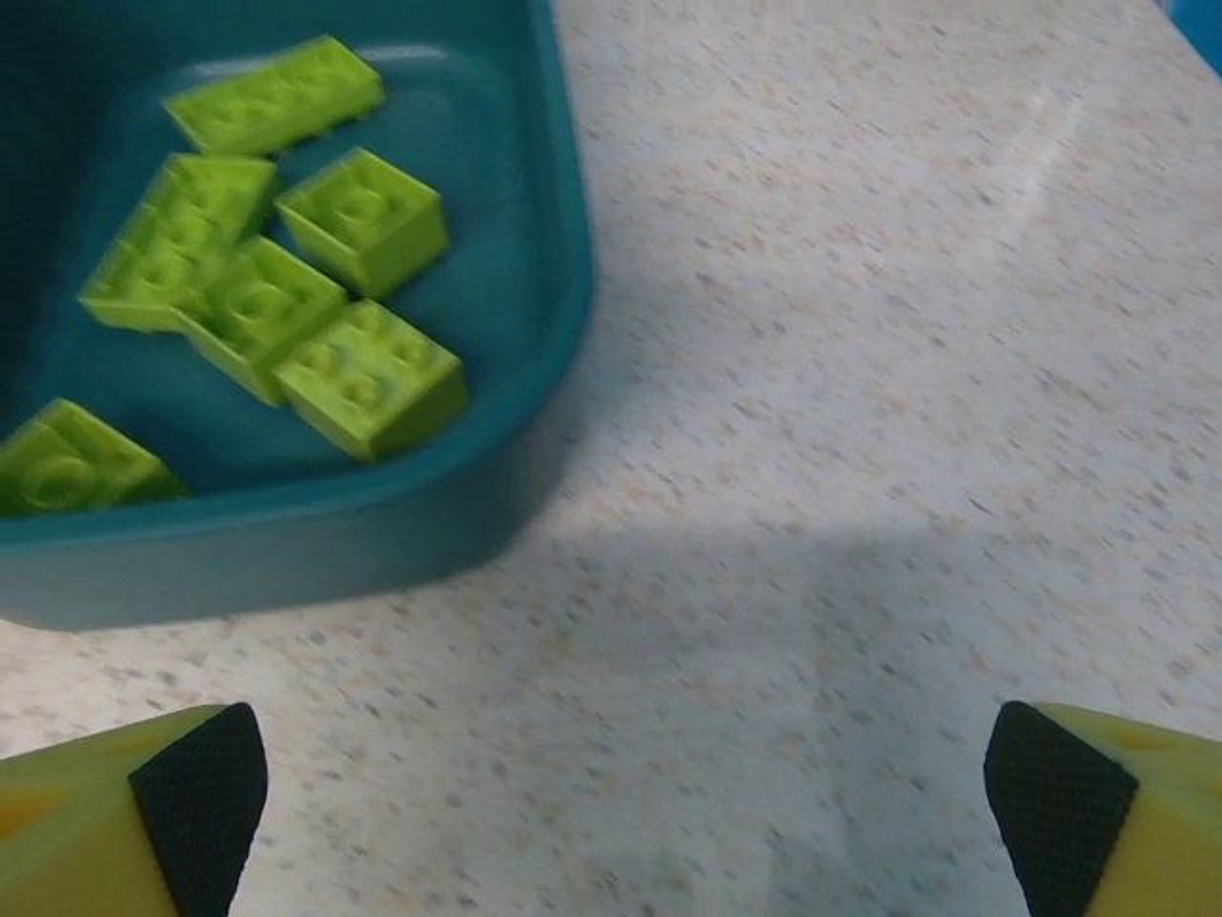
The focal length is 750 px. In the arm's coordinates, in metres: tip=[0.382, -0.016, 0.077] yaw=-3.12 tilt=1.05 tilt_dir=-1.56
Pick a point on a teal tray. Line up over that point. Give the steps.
Teal tray: pixel (291, 524)
Going straight down, the gripper lands at: (619, 826)
Gap right in the picture ≈ -0.050 m
Gap up in the picture ≈ 0.033 m
Picture right, in the arm's axes = (cos(yaw), sin(yaw)) = (cos(-3.12), sin(-3.12)) = (-1.000, -0.022)
Picture up, in the arm's axes = (-sin(yaw), cos(yaw)) = (0.022, -1.000)
Move = gap right × picture right + gap up × picture up = -0.050 × (-1.000, -0.022) + 0.033 × (0.022, -1.000) = (0.051, -0.032) m
Target = tip + move = (0.382, -0.016) + (0.051, -0.032) = (0.433, -0.048) m
Distance to move = √(0.051² + (-0.032)²) = 0.060 m
Already lined up (within 0.02 m)? 0.060 ≥ 0.02, so no
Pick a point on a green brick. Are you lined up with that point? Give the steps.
Green brick: pixel (201, 205)
Going straight down, the gripper lands at: (619, 826)
Gap right in the picture ≈ -0.128 m
Gap up in the picture ≈ 0.172 m
Picture right, in the arm's axes = (cos(yaw), sin(yaw)) = (cos(-3.12), sin(-3.12)) = (-1.000, -0.022)
Picture up, in the arm's axes = (-sin(yaw), cos(yaw)) = (0.022, -1.000)
Move = gap right × picture right + gap up × picture up = -0.128 × (-1.000, -0.022) + 0.172 × (0.022, -1.000) = (0.132, -0.169) m
Target = tip + move = (0.382, -0.016) + (0.132, -0.169) = (0.514, -0.185) m
Distance to move = √(0.132² + (-0.169)²) = 0.214 m
Lined up (within 0.02 m)? 0.214 ≥ 0.02, so no
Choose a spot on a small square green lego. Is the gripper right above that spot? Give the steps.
Small square green lego: pixel (363, 218)
Going straight down, the gripper lands at: (619, 826)
Gap right in the picture ≈ -0.073 m
Gap up in the picture ≈ 0.156 m
Picture right, in the arm's axes = (cos(yaw), sin(yaw)) = (cos(-3.12), sin(-3.12)) = (-1.000, -0.022)
Picture up, in the arm's axes = (-sin(yaw), cos(yaw)) = (0.022, -1.000)
Move = gap right × picture right + gap up × picture up = -0.073 × (-1.000, -0.022) + 0.156 × (0.022, -1.000) = (0.076, -0.154) m
Target = tip + move = (0.382, -0.016) + (0.076, -0.154) = (0.458, -0.170) m
Distance to move = √(0.076² + (-0.154)²) = 0.172 m
Lined up (within 0.02 m)? 0.172 ≥ 0.02, so no
